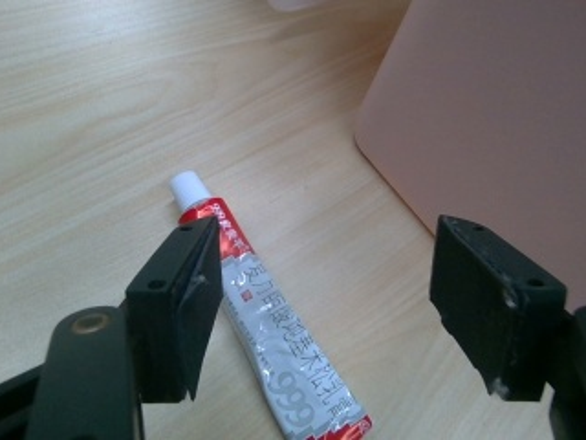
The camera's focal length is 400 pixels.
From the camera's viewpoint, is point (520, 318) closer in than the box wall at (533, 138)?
yes
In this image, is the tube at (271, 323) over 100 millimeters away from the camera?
yes
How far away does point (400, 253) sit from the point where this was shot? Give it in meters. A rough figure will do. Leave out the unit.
0.20
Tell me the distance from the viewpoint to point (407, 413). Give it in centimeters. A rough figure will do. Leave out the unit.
16
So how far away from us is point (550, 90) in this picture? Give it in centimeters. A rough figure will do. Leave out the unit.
13
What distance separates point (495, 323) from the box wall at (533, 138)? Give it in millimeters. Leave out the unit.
91
